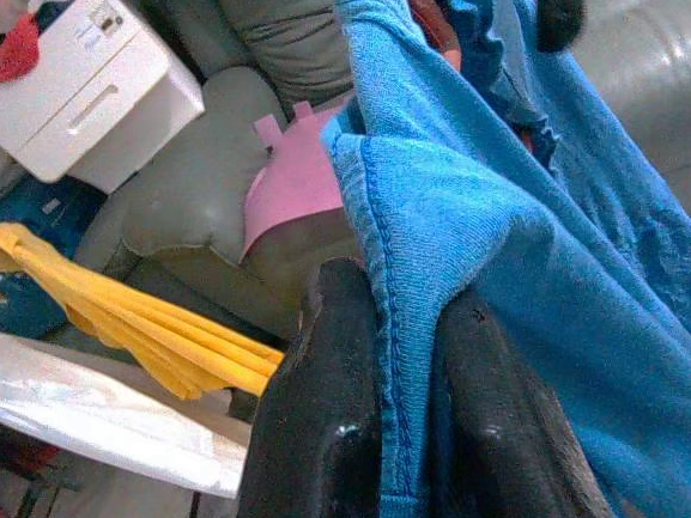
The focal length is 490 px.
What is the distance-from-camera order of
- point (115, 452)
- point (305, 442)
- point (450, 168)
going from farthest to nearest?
point (115, 452), point (450, 168), point (305, 442)

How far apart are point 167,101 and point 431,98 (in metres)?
1.079

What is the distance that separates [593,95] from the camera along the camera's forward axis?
203mm

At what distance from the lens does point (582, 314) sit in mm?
102

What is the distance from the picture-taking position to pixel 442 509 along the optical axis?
0.218 feet

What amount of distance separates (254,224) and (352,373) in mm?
837

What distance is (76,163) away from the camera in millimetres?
1036

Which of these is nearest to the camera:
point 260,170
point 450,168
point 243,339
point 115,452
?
point 450,168

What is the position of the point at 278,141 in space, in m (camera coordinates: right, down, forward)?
(-0.151, -0.265, 1.106)

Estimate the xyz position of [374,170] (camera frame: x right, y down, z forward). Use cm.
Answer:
(0.5, -1.5, 8.0)

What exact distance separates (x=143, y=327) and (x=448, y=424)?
732 mm

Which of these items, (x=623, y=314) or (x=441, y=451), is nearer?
(x=441, y=451)

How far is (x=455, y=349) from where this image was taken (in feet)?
0.217

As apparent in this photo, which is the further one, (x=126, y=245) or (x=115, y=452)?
(x=126, y=245)

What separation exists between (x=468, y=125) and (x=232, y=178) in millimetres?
915

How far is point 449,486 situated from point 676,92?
812mm

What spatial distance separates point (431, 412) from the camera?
0.068 m

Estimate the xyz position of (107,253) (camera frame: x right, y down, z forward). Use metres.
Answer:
(-0.472, -0.012, 0.973)

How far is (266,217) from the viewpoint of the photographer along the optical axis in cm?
86.5

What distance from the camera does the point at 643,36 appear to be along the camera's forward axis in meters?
0.700

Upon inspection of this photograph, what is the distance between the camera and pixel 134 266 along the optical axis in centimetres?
97.5

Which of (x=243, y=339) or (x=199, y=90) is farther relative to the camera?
(x=199, y=90)

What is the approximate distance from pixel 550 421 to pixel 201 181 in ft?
3.137
